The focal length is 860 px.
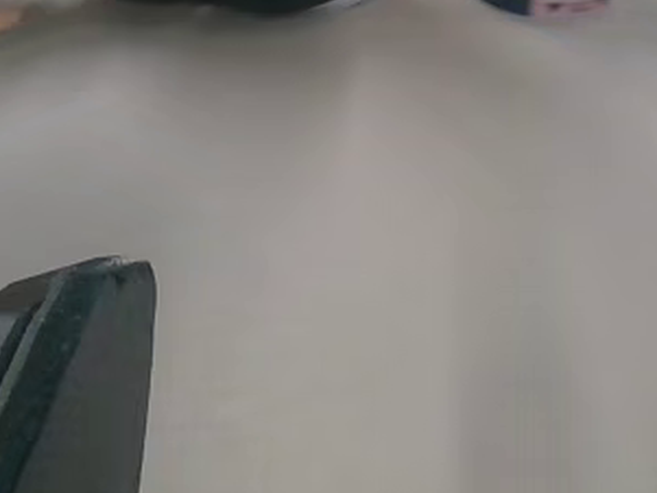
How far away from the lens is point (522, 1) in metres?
0.339

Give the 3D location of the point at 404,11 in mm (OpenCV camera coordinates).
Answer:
(32, -98, 349)

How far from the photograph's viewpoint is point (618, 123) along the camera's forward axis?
10.74 inches

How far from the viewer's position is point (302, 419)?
186 mm

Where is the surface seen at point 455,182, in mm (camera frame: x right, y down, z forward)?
(38, -19, 252)

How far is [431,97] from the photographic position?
29.3 centimetres

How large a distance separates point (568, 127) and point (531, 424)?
12.5 centimetres

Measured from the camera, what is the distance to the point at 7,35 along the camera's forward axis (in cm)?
35.4

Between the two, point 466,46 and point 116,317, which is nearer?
point 116,317

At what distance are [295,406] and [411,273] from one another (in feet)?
0.169

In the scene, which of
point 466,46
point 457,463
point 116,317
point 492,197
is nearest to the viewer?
point 116,317

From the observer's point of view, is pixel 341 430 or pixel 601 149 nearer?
pixel 341 430

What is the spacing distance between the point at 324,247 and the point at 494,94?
99 millimetres

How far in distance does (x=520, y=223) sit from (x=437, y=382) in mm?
63

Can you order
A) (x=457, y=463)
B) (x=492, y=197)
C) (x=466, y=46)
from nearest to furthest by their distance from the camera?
(x=457, y=463), (x=492, y=197), (x=466, y=46)

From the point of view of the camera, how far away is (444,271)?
0.726 feet

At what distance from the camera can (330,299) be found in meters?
0.215

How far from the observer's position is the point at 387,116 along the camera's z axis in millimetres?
285

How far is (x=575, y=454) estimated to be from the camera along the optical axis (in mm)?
174

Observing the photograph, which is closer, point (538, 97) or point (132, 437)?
point (132, 437)

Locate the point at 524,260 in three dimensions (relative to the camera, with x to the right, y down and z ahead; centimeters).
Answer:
(5.2, 0.4, 22.2)

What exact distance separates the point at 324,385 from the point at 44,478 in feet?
0.426

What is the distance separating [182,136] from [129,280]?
0.196 meters
